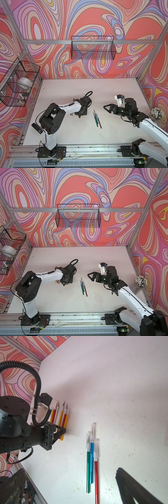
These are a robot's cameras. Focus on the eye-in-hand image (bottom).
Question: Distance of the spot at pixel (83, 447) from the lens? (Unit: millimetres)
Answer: 287 mm

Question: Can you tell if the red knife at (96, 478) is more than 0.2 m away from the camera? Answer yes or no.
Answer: Yes

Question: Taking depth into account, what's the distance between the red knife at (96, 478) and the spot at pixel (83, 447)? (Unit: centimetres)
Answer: 8.3 cm

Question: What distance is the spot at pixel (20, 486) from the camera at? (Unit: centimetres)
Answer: 7.3 cm

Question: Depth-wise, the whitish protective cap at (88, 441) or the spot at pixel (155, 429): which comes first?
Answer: The spot at pixel (155, 429)

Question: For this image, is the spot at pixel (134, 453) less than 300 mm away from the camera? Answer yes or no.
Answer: Yes

